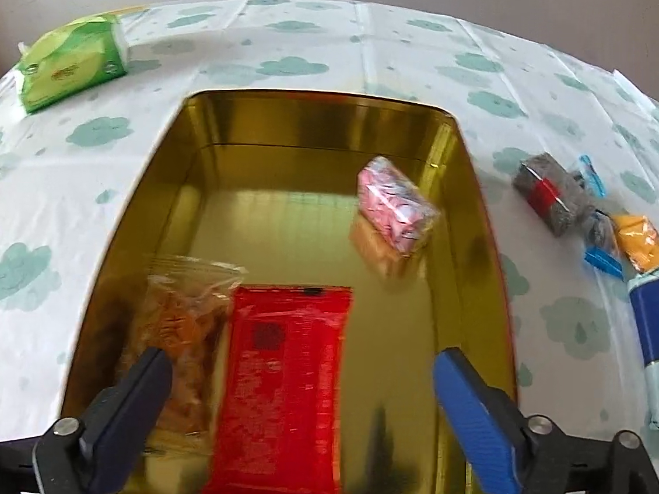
1. Would you say the pink packet at (391, 200) is wider than 7 cm? Answer yes or no.
no
2. Which is closer to where the photo was taken from, the pink packet at (391, 200) or the red pack at (277, 442)?
The red pack is in front.
3. the depth at the green pack at (79, 55)?
About 28.7 cm.
